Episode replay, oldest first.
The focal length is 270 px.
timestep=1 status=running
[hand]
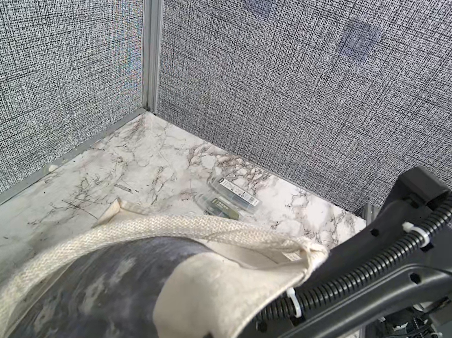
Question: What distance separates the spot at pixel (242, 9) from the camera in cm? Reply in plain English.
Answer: Looks like 64.6 cm.

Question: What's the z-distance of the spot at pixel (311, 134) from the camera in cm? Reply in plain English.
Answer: About 71.9 cm from the camera.

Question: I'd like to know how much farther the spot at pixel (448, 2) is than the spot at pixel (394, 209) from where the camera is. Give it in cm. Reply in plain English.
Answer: It's 31.0 cm deeper.

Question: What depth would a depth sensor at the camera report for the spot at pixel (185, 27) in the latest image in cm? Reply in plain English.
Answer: About 71.2 cm from the camera.

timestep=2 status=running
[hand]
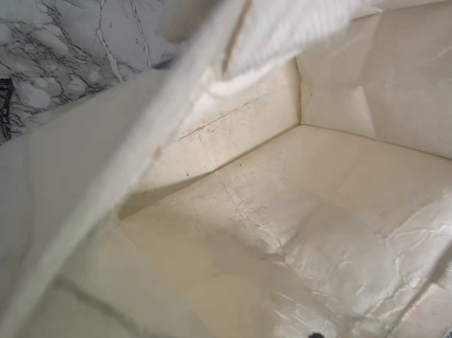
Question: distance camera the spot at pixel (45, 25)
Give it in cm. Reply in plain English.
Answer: That's 30.4 cm.

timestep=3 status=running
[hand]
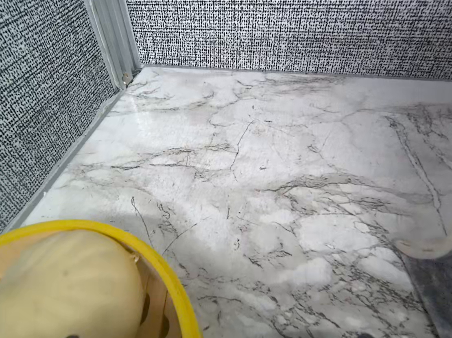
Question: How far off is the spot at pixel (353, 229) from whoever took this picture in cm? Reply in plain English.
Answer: It's about 21.0 cm away.

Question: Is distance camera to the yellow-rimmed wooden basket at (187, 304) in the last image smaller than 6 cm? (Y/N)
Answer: N.

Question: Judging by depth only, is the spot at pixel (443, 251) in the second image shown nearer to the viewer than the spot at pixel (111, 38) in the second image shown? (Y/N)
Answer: Y.

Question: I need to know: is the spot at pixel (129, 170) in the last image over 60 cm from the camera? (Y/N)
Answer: N.

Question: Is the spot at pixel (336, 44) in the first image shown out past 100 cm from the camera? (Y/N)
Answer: N.

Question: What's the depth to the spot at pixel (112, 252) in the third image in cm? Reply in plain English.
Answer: 13.4 cm.

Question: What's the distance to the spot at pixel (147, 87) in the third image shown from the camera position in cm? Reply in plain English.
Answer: Maybe 37.3 cm.

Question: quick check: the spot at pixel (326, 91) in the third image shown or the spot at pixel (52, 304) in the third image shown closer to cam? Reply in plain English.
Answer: The closer one is the spot at pixel (52, 304) in the third image shown.

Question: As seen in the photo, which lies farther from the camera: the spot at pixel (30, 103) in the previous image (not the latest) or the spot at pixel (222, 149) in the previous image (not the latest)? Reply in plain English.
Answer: The spot at pixel (222, 149) in the previous image (not the latest) is deeper.

